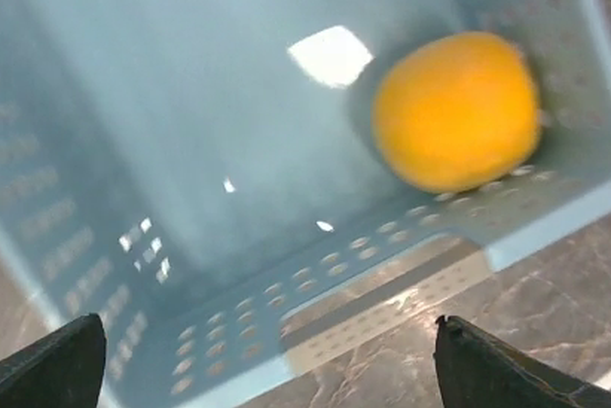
How far off is the light-blue basket at (x=98, y=122) from whoever took this picture?
(a) 155.9 centimetres
(b) 85.8 centimetres
(c) 47.3 centimetres
(d) 26.0 centimetres
(d)
What's the camera depth reading for the orange-yellow fruit at (x=457, y=112)?
(a) 21.5 centimetres
(b) 33.2 centimetres
(a)
Any idea how far the light-blue basket at (x=98, y=122) is from the orange-yellow fruit at (x=457, y=112)?
(a) 15.4 centimetres
(b) 9.5 centimetres
(c) 24.9 centimetres
(a)
Determine the physical width of the orange-yellow fruit at (x=457, y=112).
(a) 9.8 centimetres
(b) 6.3 centimetres
(b)
